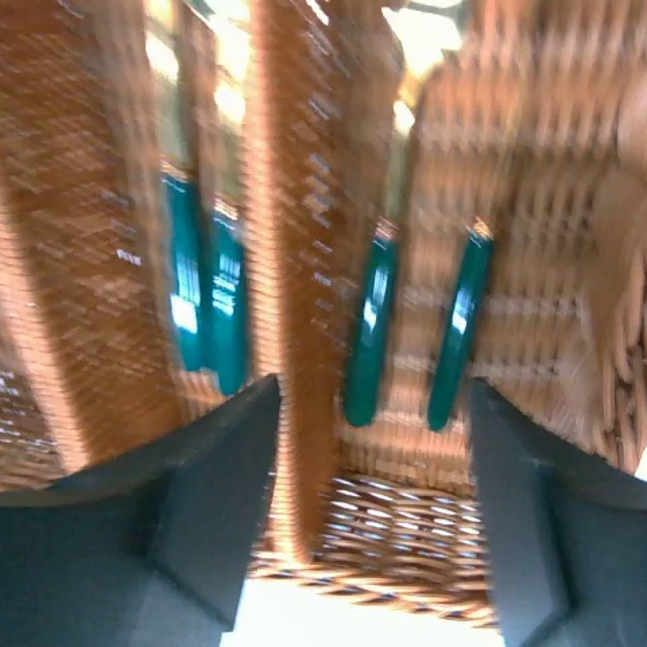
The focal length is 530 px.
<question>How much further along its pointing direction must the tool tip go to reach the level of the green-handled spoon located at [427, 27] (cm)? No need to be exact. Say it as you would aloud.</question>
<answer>Eight centimetres.</answer>
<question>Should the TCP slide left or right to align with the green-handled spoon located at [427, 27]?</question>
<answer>Right.</answer>
